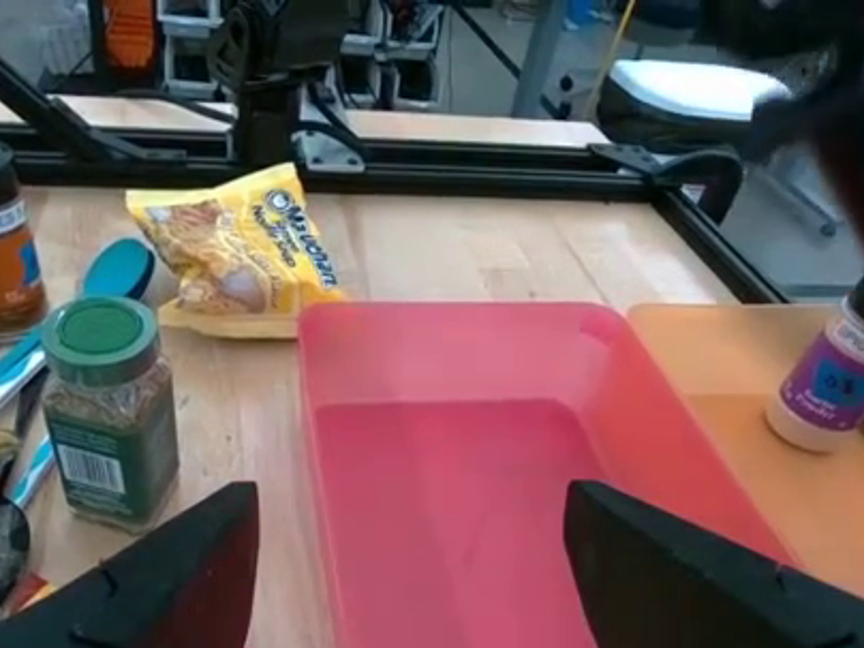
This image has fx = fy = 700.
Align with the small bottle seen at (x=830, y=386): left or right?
For alignment with the small bottle seen at (x=830, y=386), the direction of travel is right.
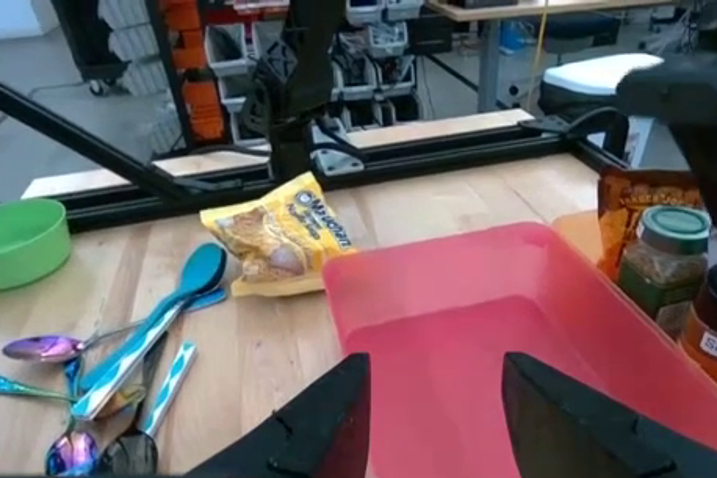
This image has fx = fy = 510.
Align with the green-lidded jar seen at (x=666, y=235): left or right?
For alignment with the green-lidded jar seen at (x=666, y=235), the direction of travel is right.
